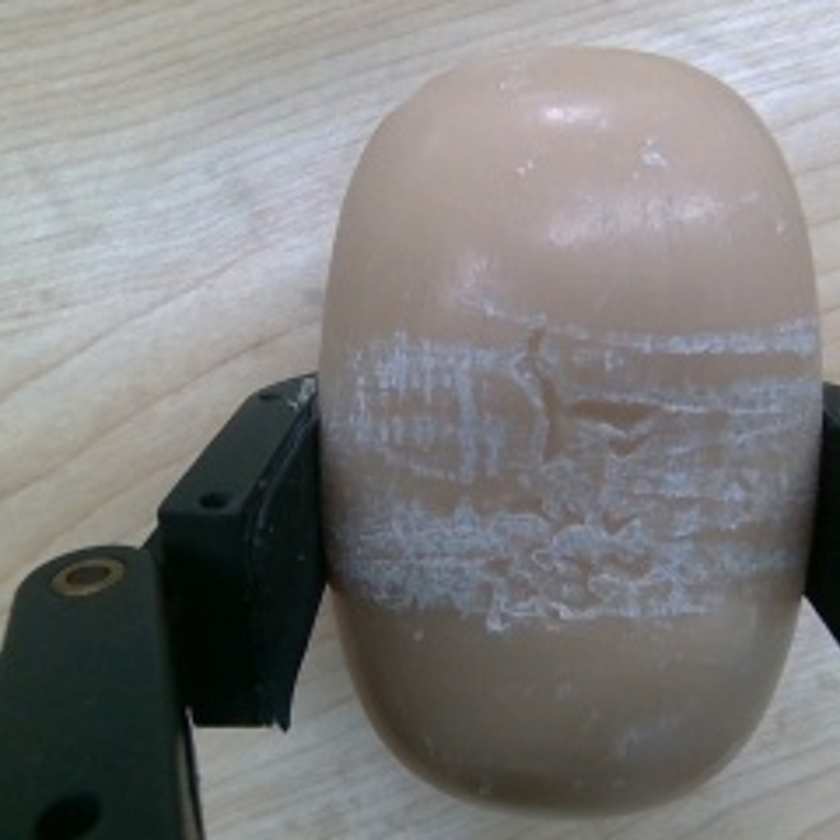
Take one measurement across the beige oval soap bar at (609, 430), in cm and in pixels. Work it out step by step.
Actual size ≈ 4.9 cm
Opposite edges: (323, 430), (817, 430)
Size in pixels = 817 - 323 = 494 px
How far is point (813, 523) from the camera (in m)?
0.083
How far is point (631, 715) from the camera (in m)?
0.075
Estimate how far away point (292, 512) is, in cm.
7.6
